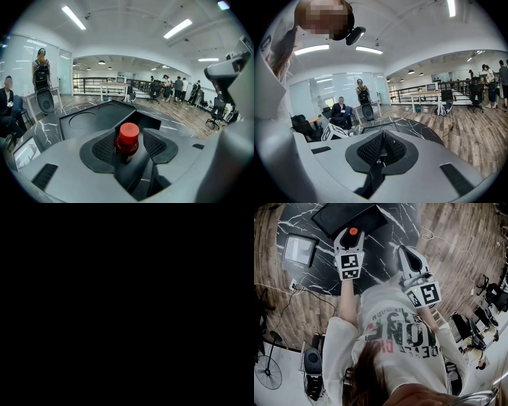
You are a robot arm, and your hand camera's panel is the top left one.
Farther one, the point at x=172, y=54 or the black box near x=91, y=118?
point at x=172, y=54
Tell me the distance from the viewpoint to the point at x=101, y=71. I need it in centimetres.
436
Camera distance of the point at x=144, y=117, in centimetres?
22
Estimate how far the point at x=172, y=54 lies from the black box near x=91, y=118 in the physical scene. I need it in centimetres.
476
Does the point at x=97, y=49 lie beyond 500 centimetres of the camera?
nope
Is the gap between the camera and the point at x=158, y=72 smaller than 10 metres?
yep
